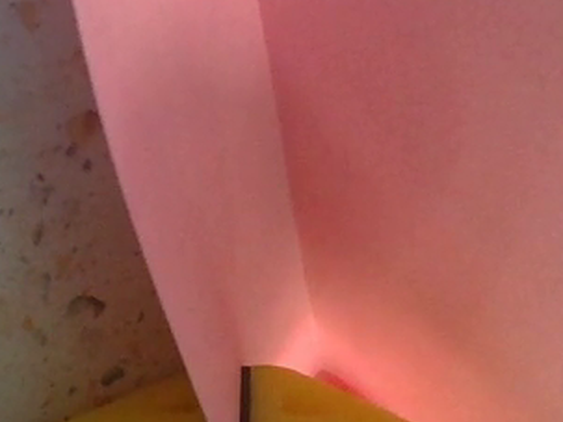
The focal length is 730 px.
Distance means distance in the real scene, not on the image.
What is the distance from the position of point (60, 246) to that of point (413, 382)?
0.058 m

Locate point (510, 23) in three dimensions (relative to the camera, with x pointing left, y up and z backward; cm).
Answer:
(-2.3, 1.9, -7.2)

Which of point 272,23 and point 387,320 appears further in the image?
point 387,320

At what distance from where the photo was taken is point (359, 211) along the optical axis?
91mm

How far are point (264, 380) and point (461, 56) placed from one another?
1.67 inches

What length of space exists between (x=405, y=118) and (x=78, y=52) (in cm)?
3.7

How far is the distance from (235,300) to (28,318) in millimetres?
26

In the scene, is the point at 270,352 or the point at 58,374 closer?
the point at 58,374

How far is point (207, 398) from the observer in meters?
0.079

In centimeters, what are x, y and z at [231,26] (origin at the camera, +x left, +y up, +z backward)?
(0.5, 1.9, -7.5)

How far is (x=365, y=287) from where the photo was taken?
3.89 inches

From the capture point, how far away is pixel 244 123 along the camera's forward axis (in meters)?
0.081

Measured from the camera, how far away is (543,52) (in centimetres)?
7.2

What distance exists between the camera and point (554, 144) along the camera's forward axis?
77 mm

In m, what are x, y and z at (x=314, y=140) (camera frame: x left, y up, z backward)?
(-0.004, 0.009, -0.087)

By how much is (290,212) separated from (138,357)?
0.026m

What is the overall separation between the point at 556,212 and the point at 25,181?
5.6 centimetres

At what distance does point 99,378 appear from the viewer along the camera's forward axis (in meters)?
0.080

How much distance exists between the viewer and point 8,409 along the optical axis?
0.239 feet

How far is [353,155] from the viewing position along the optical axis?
8.7 cm

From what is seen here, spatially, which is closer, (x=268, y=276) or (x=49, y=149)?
(x=49, y=149)
